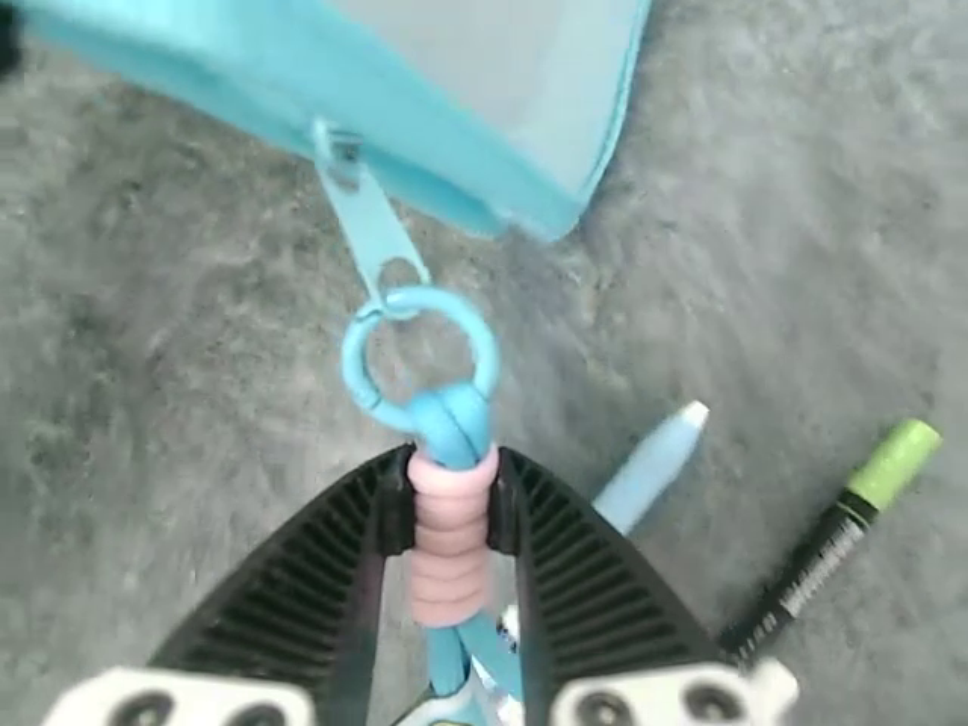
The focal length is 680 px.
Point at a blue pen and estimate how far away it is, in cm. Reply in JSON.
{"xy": [651, 454], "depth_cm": 17.1}
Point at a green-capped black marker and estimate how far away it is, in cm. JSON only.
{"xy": [832, 546], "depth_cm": 17.6}
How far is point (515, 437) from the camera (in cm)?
17.4
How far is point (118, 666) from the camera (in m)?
0.172
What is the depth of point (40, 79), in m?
0.157
